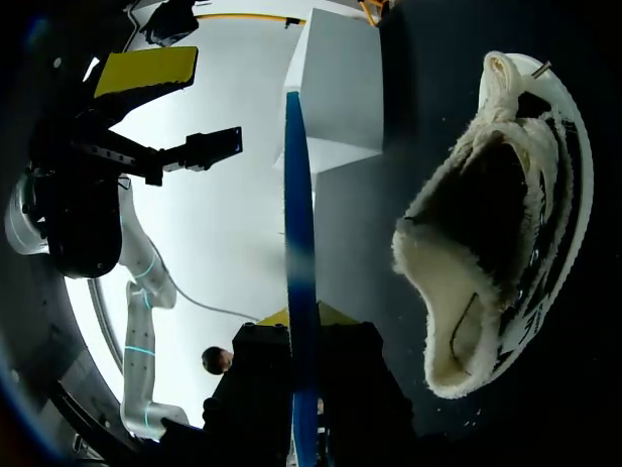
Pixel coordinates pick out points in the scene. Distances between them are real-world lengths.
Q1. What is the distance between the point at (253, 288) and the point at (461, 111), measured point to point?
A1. About 46.4 inches

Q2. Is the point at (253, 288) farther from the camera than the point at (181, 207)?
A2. Yes

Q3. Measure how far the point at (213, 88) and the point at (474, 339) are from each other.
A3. About 49.6 inches

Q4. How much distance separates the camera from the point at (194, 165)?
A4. About 5.5 inches

